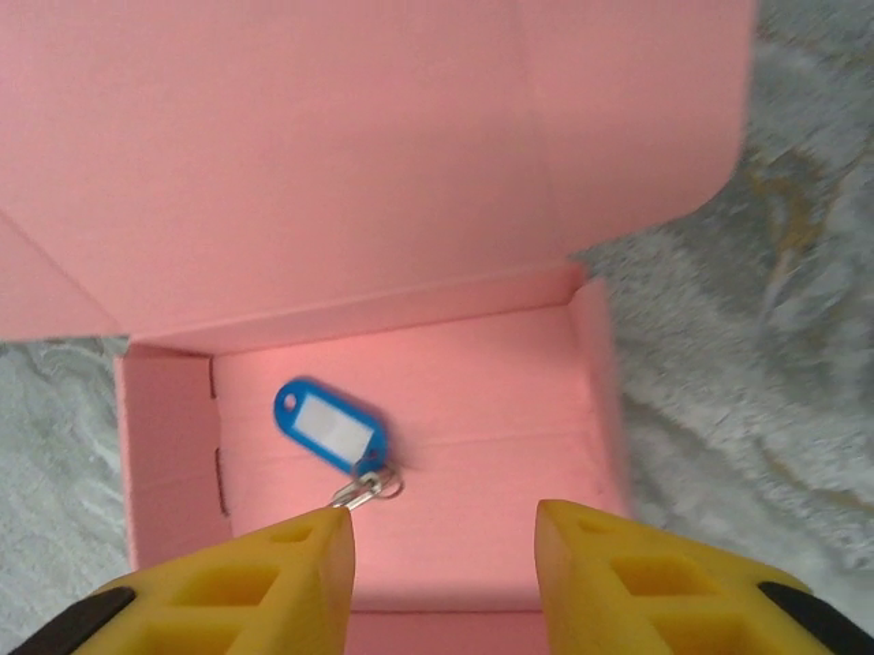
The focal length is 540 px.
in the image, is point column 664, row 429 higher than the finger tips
Yes.
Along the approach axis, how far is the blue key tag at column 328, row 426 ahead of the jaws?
89 millimetres in the pointing direction.
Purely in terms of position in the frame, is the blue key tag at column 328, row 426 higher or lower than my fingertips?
In the frame, the blue key tag at column 328, row 426 appears higher than the fingertips.
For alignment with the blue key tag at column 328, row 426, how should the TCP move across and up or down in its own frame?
Move the gripper 40 millimetres to the left and 42 millimetres down.
